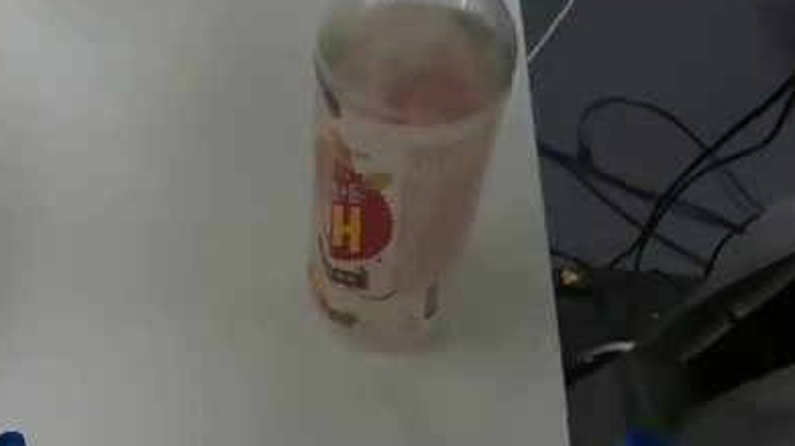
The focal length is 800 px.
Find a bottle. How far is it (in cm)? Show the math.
Pixel: (414, 70)
Endpoints: (314, 62), (500, 116)
Span in the image = √((500 − 314)² + (116 − 62)²) = 194 px
Actual span ≈ 6.4 cm
Depth = focal length × actual span ÷ span in the image = 800 × 6.4 ÷ 194 = 26.4 cm
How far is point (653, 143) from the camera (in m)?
1.496
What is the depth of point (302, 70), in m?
0.480
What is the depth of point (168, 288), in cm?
38.0
